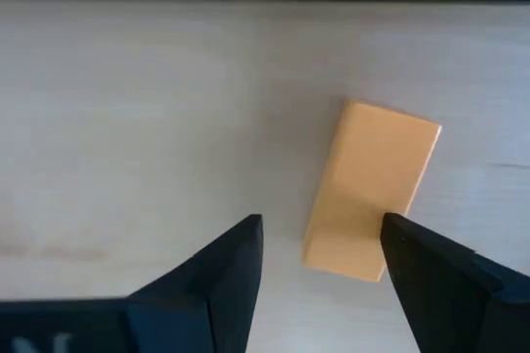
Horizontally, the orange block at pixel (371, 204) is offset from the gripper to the right.
